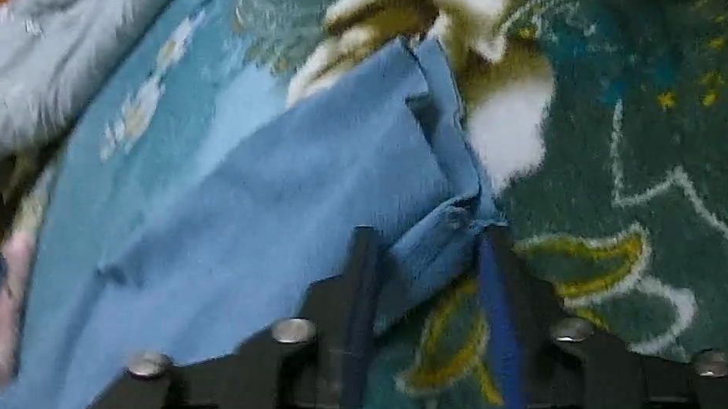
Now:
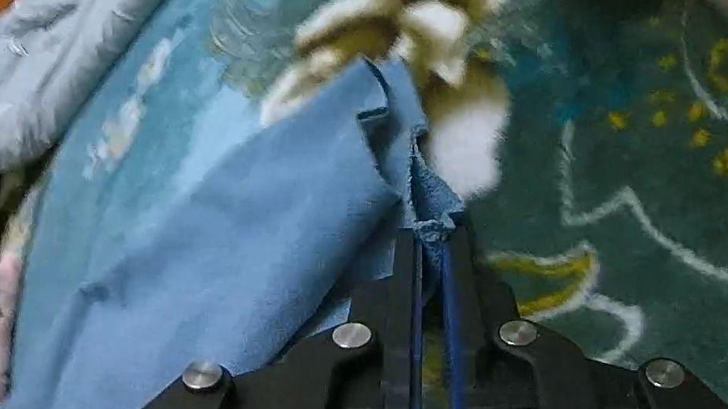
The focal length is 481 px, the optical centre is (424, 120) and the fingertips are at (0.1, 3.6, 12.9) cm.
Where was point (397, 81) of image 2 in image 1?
[431, 61]
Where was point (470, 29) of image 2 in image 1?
[511, 8]
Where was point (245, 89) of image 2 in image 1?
[271, 68]
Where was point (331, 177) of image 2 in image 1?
[365, 154]
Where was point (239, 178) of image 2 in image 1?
[264, 157]
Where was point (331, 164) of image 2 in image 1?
[367, 146]
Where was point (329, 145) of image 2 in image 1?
[364, 126]
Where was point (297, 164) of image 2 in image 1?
[329, 145]
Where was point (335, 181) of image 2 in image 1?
[370, 158]
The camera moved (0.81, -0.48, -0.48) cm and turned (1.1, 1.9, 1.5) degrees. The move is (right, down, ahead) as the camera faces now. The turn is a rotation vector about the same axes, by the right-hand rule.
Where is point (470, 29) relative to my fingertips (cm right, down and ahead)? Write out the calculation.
In image 1: (511, 8)
Lens distortion: too large to triangulate
Depth by eye: about 18.1 cm
Right of the camera = (x - centre x) * depth / focal length = (470 - 424) * 18.1 / 481 = 1.7 cm
Down from the camera = (y - centre y) * depth / focal length = (29 - 120) * 18.1 / 481 = -3.4 cm
Offset = (right, down, depth) - fingertips = (1.7, -3.4, 18.1) - (0.1, 3.6, 12.9) = (1.6, -7.0, 5.2) cm
Between the fingers? no
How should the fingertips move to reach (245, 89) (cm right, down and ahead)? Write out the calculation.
In image 1: (271, 68)
Lens distortion: small
With the camera's turn undone = (271, 68) rotated by (-1.1, -1.9, -1.5) degrees = (252, 81)
Parallax in y = 81 - 89 = -8 px, too small to triangulate
Depth by eye: about 27.4 cm
Right of the camera: about -10.7 cm
Down from the camera: about -1.9 cm
Offset = (right, down, depth) - fingertips = (-10.7, -1.9, 27.4) - (0.1, 3.6, 12.9) = (-10.8, -5.5, 14.5) cm
Between the fingers? no
